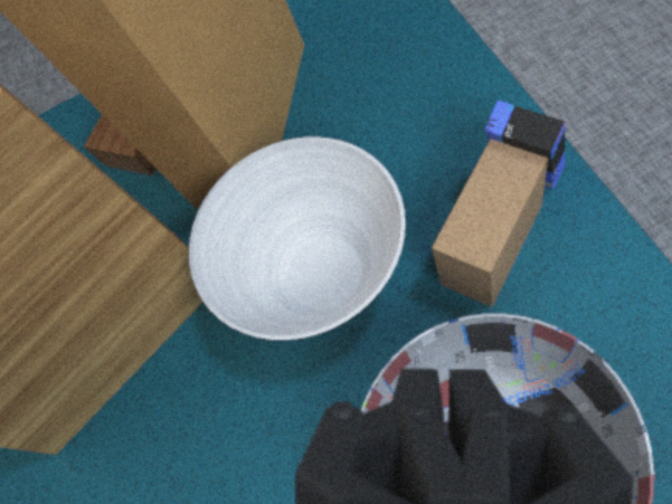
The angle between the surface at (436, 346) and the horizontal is 85°.
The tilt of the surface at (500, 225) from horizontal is 0°.
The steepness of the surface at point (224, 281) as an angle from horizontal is 61°.
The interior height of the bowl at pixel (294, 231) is 7.4 centimetres.
